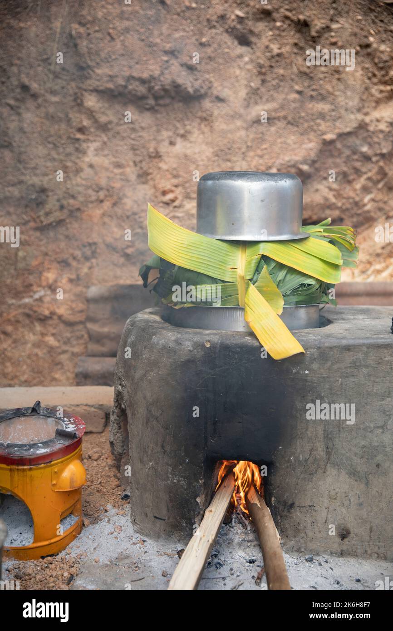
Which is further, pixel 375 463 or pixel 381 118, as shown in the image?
pixel 381 118

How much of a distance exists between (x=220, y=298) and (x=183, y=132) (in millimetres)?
2574

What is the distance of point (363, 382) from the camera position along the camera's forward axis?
7.89ft

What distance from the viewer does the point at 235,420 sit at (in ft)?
8.09

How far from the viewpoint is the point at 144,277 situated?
10.4 ft

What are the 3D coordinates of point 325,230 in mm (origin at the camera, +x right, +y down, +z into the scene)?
(784, -517, 3293)

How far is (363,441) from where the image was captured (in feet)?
8.05

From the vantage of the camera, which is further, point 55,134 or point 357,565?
point 55,134

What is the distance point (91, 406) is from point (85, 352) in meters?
0.99

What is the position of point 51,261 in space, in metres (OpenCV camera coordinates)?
(-1.25, -0.47, 4.65)

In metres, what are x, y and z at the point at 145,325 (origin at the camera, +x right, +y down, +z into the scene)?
(-0.26, 0.05, 2.71)

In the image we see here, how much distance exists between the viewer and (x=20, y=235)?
182 inches

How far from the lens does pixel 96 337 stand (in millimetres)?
4414

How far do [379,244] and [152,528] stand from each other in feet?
11.5

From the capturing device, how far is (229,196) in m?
2.71

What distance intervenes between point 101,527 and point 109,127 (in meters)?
3.30

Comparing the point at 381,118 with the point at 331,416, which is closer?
the point at 331,416

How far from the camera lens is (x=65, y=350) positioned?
15.3ft

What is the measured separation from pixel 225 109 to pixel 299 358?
119 inches

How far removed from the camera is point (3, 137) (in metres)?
4.60

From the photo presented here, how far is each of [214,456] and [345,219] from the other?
3.22 m
